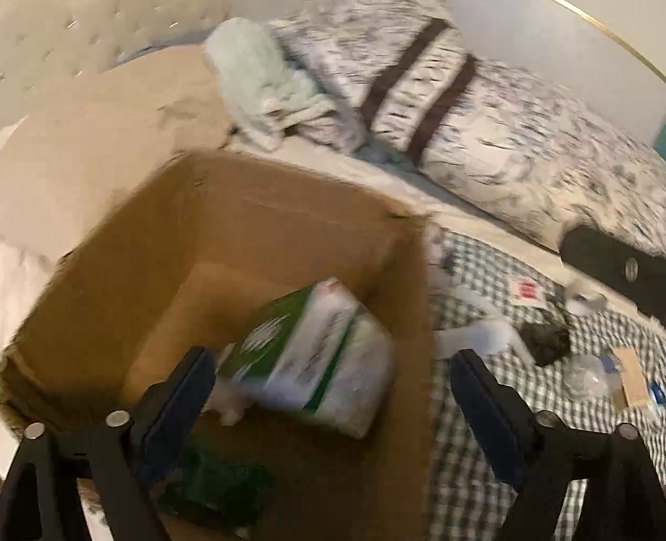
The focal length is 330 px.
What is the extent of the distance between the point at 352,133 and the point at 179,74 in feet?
1.128

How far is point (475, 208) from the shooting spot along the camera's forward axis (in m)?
0.577

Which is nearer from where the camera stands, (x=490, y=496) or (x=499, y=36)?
(x=490, y=496)

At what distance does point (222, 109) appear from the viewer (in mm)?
501

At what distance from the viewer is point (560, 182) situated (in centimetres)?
44.7

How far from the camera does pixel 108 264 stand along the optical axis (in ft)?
0.636

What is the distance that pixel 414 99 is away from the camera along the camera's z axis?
445 millimetres

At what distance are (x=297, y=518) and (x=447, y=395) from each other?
0.188 m

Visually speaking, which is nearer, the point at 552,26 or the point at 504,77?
the point at 504,77

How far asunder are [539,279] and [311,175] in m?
0.422

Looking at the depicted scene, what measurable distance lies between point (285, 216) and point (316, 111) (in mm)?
347

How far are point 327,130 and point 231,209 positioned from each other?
0.361 m

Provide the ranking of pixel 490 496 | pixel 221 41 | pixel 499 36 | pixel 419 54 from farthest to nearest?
1. pixel 499 36
2. pixel 221 41
3. pixel 419 54
4. pixel 490 496

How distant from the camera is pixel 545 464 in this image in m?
0.054

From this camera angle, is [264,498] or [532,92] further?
[532,92]

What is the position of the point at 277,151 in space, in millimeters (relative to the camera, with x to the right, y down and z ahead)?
(-104, -221, 577)

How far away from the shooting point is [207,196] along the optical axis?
29.4 centimetres

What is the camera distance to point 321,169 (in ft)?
1.859

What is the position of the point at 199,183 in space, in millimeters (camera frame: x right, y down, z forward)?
(-125, -81, 282)

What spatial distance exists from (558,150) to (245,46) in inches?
24.13

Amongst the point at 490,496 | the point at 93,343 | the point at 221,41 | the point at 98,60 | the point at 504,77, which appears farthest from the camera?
the point at 98,60

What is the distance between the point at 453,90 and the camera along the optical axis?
1.442ft

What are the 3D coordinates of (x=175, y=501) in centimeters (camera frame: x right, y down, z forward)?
(-12.0, 17.8, 18.4)
